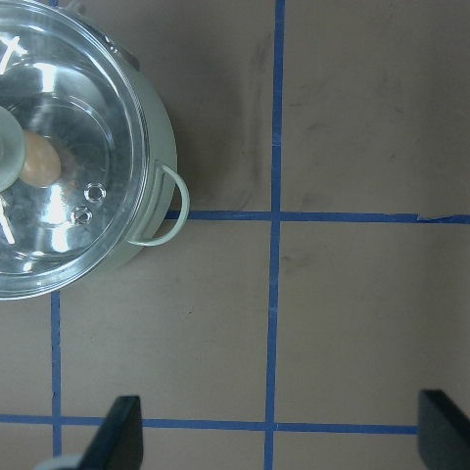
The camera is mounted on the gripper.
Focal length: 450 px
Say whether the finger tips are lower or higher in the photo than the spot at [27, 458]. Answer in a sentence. The finger tips are higher in the photo.
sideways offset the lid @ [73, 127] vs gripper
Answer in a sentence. The lateral move that lines the hand up with the lid @ [73, 127] is 18.0 centimeters to the left.
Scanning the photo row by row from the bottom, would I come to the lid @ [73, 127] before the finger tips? No.
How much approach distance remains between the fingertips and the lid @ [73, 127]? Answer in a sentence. The gripper's remaining advance to be level with the lid @ [73, 127] is 30.4 centimeters.
